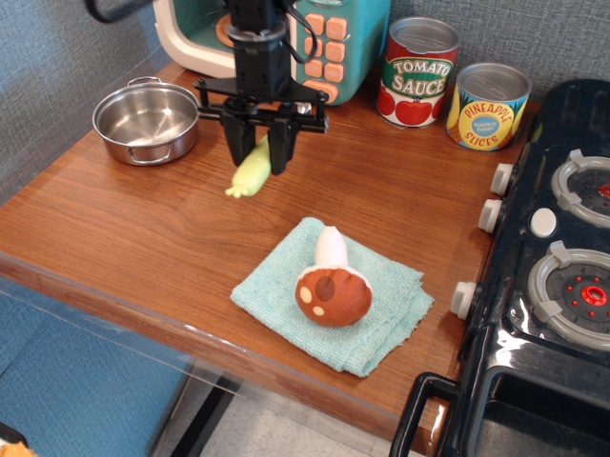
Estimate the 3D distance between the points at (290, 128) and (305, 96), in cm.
2.6
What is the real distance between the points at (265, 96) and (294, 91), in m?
0.022
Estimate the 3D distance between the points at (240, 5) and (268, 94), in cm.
6.3
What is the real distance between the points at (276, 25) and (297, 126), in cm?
7.3
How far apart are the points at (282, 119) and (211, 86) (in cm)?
6.0
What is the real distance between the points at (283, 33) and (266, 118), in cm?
6.6
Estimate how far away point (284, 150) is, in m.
0.435
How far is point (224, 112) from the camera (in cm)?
42.8
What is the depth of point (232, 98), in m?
0.434
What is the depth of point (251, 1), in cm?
37.2
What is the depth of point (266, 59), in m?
0.395
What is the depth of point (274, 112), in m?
0.431
